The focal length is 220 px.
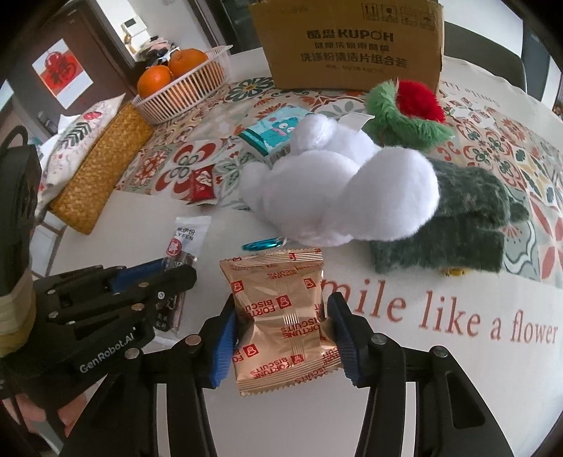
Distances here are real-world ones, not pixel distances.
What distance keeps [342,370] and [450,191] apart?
0.128 metres

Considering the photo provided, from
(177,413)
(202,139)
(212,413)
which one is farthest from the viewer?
(202,139)

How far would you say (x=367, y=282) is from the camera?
137 mm

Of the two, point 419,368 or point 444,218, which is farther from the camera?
point 444,218

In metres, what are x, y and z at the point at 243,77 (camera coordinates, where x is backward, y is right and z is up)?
(-0.350, -0.086, 0.343)

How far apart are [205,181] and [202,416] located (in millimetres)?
197

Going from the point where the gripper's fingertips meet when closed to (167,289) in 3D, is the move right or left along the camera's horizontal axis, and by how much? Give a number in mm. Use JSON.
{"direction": "left", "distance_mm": 75}

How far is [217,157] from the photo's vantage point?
0.760 feet

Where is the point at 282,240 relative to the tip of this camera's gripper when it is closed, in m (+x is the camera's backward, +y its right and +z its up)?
(-0.033, -0.003, 0.038)

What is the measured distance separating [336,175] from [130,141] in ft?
1.347

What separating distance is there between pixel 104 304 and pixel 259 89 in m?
0.365

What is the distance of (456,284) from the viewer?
11.6cm

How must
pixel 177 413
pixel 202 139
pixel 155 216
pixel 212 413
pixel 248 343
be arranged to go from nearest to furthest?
pixel 177 413, pixel 248 343, pixel 212 413, pixel 155 216, pixel 202 139

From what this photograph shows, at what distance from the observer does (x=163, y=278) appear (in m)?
0.122

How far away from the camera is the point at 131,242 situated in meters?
0.219

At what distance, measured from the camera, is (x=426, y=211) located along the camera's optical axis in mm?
71

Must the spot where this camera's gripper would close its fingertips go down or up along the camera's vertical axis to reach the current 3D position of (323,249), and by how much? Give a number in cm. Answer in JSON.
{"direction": "up", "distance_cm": 3.2}

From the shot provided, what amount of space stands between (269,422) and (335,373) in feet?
0.192

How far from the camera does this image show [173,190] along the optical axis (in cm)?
23.2

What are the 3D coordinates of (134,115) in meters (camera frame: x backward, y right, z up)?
(-0.292, -0.292, 0.246)

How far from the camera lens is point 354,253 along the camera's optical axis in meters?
0.147

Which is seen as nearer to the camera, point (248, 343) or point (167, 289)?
point (248, 343)

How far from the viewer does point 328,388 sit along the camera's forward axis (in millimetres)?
114

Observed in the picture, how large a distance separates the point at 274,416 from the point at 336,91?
359 mm

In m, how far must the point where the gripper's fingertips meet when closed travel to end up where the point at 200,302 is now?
0.078

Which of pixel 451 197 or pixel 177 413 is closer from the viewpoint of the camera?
pixel 177 413

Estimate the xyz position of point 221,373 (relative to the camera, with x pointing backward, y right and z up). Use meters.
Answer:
(-0.073, -0.025, -0.053)
